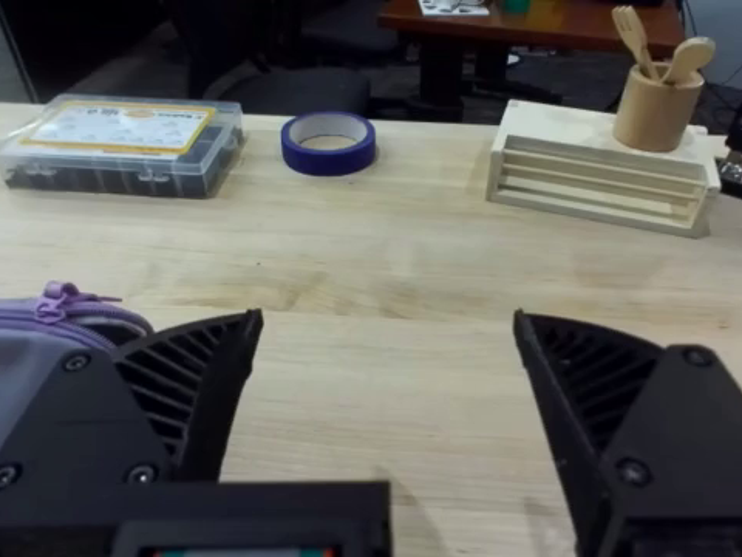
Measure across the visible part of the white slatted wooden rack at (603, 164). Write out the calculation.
Physical size ~ 18.3 cm
Edge pixels: (490, 148), (718, 186)
Size in the image = sqrt((718 - 490)**2 + (186 - 148)**2) = 231 px
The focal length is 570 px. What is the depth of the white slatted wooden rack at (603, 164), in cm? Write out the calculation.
Depth = focal length * physical size / size in the image = 570 * 18.3 / 231 = 45.2 cm
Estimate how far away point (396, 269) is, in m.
0.445
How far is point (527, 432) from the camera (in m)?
0.334
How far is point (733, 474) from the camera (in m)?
0.104
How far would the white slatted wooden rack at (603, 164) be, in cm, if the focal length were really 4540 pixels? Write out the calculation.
Depth = focal length * physical size / size in the image = 4540 * 18.3 / 231 = 359.7 cm
